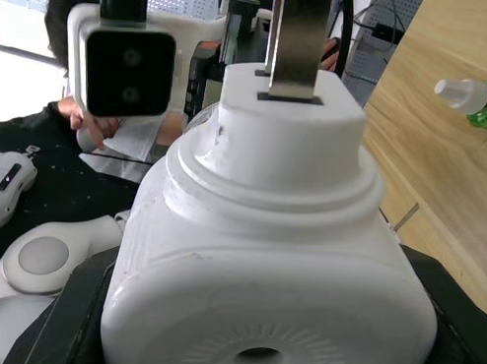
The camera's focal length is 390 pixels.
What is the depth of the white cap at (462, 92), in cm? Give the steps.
Physical size ≈ 2.7 cm
Opposite edges: (462, 81), (462, 110)
Size in pixels = 110 − 81 = 29 px
Depth = focal length × physical size ÷ size in pixels = 390 × 2.7 ÷ 29 = 36.3 cm
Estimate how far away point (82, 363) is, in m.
0.060
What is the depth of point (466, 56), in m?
0.437
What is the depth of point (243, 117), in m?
0.057
